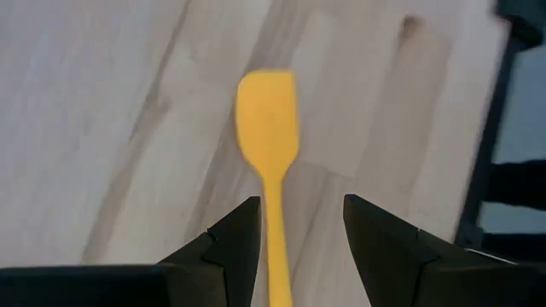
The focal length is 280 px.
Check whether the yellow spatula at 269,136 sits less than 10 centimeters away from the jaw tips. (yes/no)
yes

